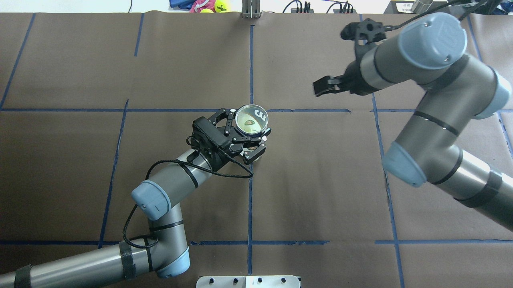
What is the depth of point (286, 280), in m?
0.71
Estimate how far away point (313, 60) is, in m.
0.97
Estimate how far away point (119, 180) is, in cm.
81.4
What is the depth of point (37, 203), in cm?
78.8
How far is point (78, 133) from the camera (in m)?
0.86
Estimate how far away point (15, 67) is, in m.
0.94
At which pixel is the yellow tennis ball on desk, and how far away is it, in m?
(221, 6), 1.119 m
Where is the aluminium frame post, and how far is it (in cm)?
(251, 9), 99.4 cm
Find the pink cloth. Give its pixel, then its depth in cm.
(211, 5), 114.8 cm
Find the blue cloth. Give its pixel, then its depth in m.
(188, 4), 1.175 m
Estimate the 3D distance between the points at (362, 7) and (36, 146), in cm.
130.6
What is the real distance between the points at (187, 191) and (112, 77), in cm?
59.5
